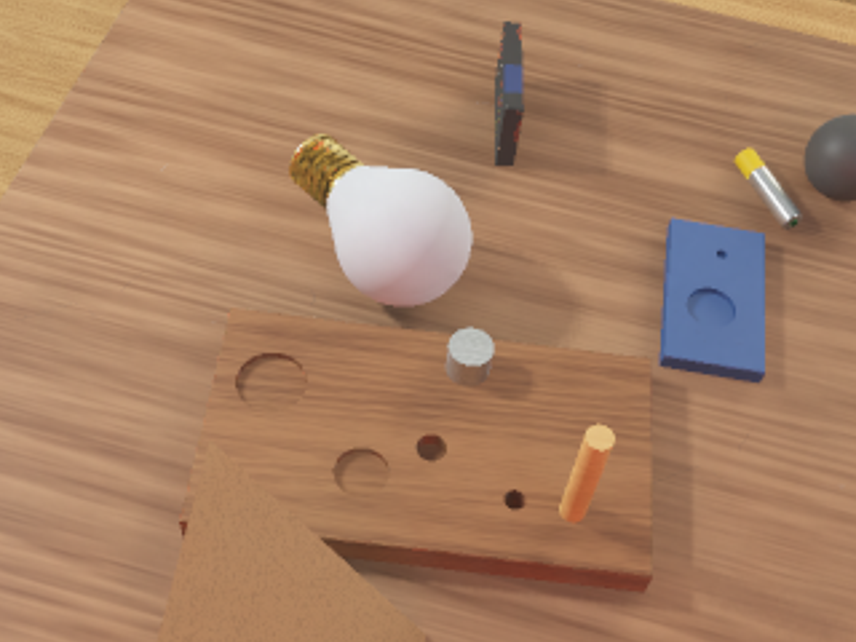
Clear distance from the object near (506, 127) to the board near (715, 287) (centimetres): 8
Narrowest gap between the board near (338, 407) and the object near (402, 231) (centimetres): 1
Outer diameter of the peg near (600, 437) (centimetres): 1
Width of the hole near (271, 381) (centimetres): 3
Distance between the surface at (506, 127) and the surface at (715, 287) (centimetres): 12
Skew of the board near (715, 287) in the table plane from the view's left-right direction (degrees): 81
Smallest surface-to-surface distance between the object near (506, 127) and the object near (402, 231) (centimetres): 5
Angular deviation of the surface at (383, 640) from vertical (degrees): 29
